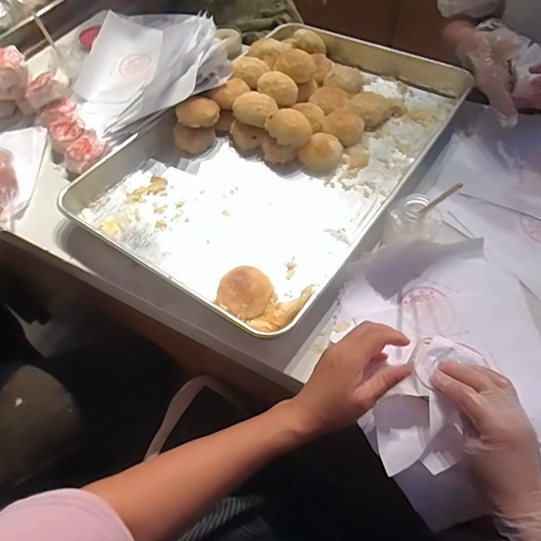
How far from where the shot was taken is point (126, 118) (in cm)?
70.8

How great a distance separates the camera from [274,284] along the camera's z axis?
538 mm

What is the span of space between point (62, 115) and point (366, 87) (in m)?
0.539

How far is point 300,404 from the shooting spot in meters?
0.418

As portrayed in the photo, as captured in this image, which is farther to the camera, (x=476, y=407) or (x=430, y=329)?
(x=430, y=329)

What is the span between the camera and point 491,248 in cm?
55.9

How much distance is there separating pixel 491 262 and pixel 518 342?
0.112 metres

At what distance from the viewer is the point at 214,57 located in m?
0.691

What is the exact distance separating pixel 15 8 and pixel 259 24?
0.565 m

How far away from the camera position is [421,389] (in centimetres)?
42.4

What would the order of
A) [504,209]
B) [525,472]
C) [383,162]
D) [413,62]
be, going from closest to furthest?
[525,472]
[504,209]
[383,162]
[413,62]

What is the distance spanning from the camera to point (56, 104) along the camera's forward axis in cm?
73.4

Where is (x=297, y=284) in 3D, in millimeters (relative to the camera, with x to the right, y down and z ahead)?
(35, 18, 538)

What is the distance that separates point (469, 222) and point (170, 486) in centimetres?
49.6

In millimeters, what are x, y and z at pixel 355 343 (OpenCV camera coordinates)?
(86, 73, 424)

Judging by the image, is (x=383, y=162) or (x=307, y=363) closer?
(x=307, y=363)

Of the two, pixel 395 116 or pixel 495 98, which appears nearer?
pixel 495 98

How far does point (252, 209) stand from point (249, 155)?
12.0 centimetres

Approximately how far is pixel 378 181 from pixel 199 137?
29.4cm

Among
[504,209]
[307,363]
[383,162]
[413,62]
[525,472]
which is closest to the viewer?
[525,472]

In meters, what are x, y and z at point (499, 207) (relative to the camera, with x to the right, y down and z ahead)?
(0.321, -0.088, 0.589)

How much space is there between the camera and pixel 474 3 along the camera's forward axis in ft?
2.447

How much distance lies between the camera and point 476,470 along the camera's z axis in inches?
14.65
